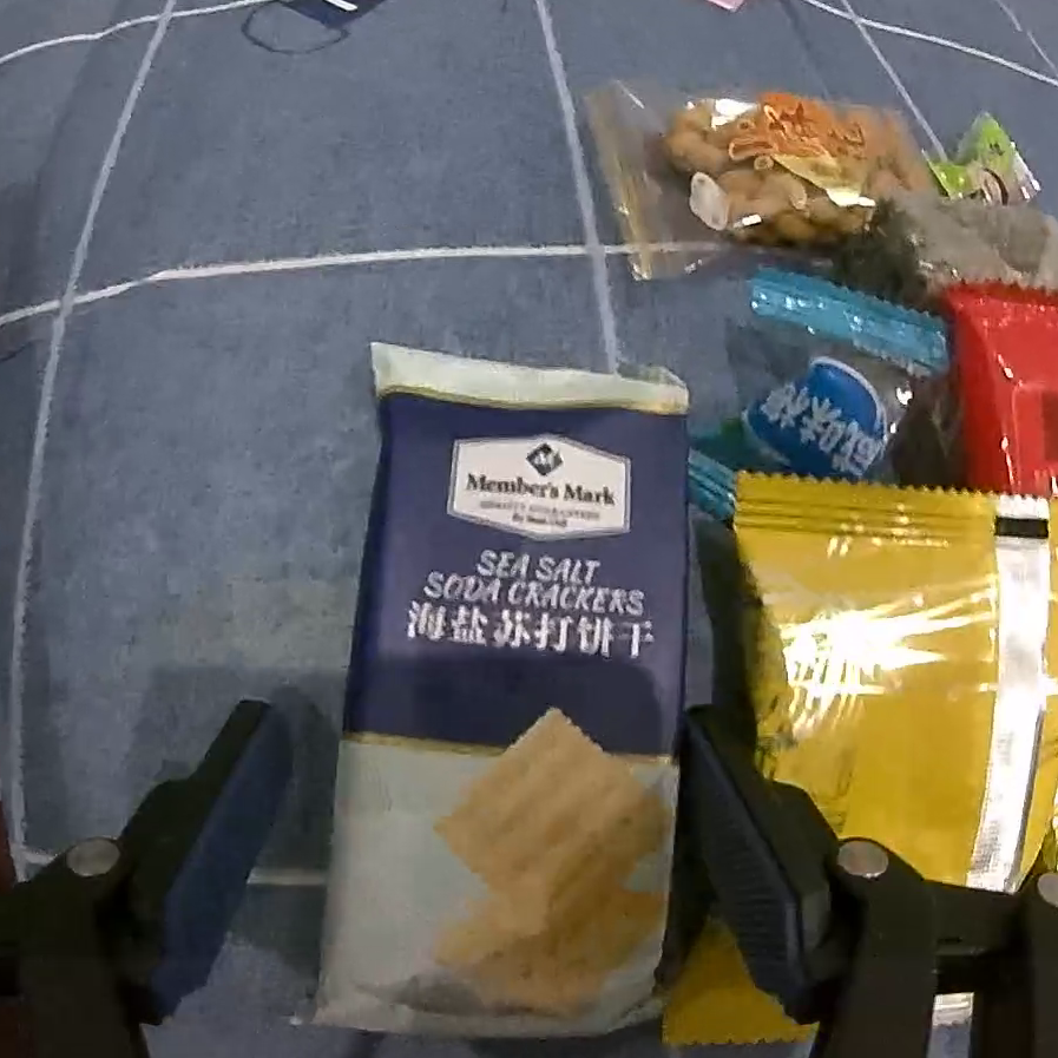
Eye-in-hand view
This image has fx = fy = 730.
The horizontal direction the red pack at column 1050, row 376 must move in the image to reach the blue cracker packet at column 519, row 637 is left.
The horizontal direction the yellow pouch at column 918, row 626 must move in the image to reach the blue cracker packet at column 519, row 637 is left.
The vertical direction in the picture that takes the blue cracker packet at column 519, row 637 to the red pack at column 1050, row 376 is up.
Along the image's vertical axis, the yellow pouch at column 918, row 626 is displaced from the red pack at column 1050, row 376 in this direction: down.
